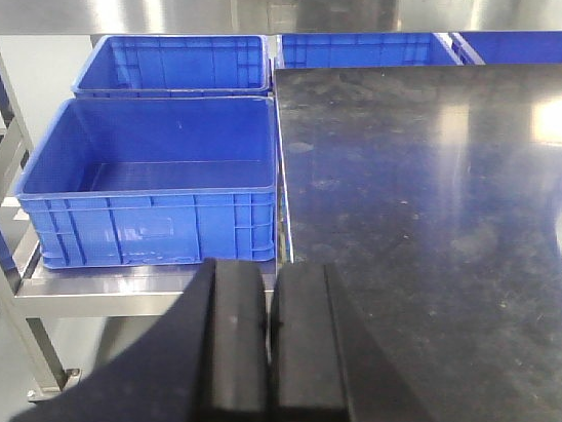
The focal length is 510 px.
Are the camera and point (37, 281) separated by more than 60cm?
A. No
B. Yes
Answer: B. Yes
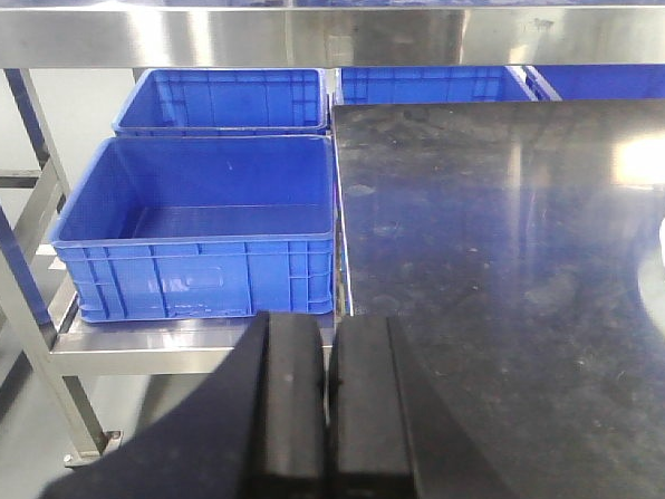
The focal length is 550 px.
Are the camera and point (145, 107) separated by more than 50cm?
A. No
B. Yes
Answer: B. Yes
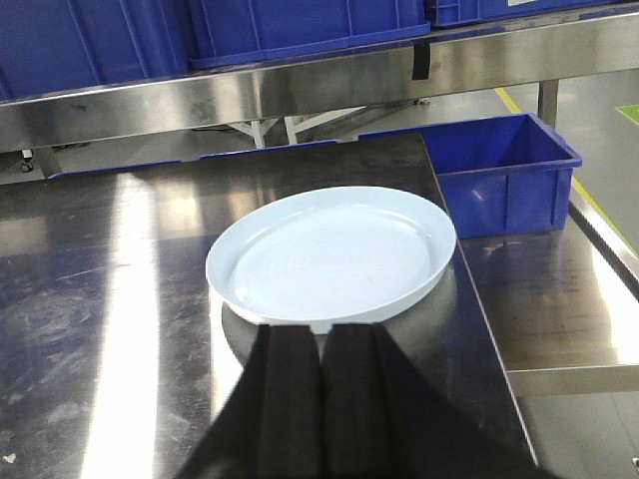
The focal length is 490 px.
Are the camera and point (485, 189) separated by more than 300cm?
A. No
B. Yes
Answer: A. No
